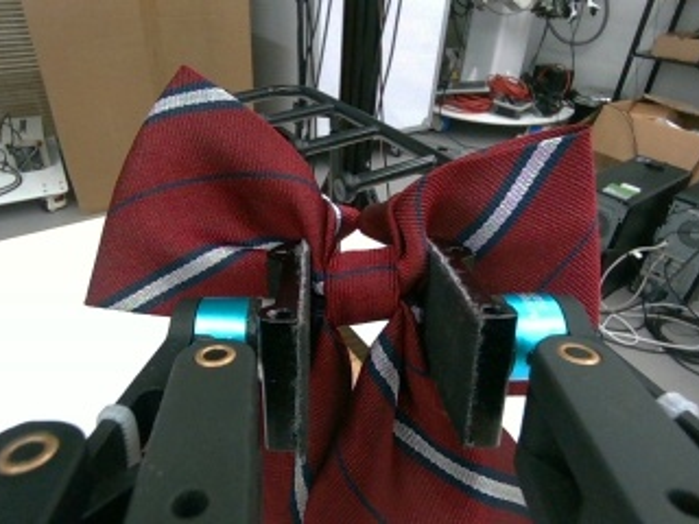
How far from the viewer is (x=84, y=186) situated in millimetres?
1726

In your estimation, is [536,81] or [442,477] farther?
[536,81]

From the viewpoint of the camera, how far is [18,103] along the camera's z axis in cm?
193.8

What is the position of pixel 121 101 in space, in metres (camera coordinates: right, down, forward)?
(-0.825, -0.580, 1.652)

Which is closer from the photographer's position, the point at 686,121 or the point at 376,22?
the point at 376,22

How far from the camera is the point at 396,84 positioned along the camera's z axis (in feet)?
7.46

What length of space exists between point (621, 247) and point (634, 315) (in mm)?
222

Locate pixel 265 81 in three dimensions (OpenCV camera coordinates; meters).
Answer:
(-0.402, -0.857, 2.230)

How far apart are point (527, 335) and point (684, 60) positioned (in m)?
2.93

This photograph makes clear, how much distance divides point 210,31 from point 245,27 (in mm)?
139

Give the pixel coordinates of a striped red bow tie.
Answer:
[215,208]

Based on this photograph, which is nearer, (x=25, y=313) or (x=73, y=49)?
(x=25, y=313)

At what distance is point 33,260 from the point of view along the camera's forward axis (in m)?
0.45

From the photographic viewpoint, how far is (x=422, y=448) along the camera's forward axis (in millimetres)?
99

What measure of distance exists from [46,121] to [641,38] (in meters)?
2.95

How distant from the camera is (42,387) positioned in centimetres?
32.5

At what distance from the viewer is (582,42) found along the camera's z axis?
2.90 m

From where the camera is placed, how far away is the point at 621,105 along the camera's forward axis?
92.06 inches
